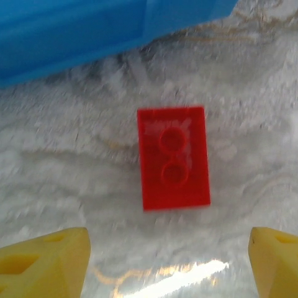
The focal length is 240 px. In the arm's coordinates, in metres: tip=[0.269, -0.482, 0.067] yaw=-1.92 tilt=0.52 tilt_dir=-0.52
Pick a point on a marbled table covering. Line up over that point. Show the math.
Marbled table covering: pixel (287, 142)
Going straight down, the gripper lands at: (161, 217)
Gap right in the picture ≈ 0.073 m
Gap up in the picture ≈ 0.042 m
Picture right, in the arm's axes = (cos(yaw), sin(yaw)) = (cos(-1.92), sin(-1.92)) = (-0.342, -0.940)
Picture up, in the arm's axes = (-sin(yaw), cos(yaw)) = (0.940, -0.342)
Move = gap right × picture right + gap up × picture up = 0.073 × (-0.342, -0.940) + 0.042 × (0.940, -0.342) = (0.015, -0.083) m
Target = tip + move = (0.269, -0.482) + (0.015, -0.083) = (0.284, -0.565) m
Length of the move = √(0.015² + (-0.083)²) = 0.084 m
Lined up before the move (within 0.02 m)? 0.084 ≥ 0.02, so no
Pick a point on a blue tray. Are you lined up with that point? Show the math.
Blue tray: pixel (57, 37)
Going straight down, the gripper lands at: (161, 217)
Gap right in the picture ≈ -0.041 m
Gap up in the picture ≈ 0.075 m
Picture right, in the arm's axes = (cos(yaw), sin(yaw)) = (cos(-1.92), sin(-1.92)) = (-0.342, -0.940)
Picture up, in the arm's axes = (-sin(yaw), cos(yaw)) = (0.940, -0.342)
Move = gap right × picture right + gap up × picture up = -0.041 × (-0.342, -0.940) + 0.075 × (0.940, -0.342) = (0.085, 0.013) m
Target = tip + move = (0.269, -0.482) + (0.085, 0.013) = (0.354, -0.469) m
Length of the move = √(0.085² + 0.013²) = 0.086 m
Lined up (within 0.02 m)? 0.086 ≥ 0.02, so no
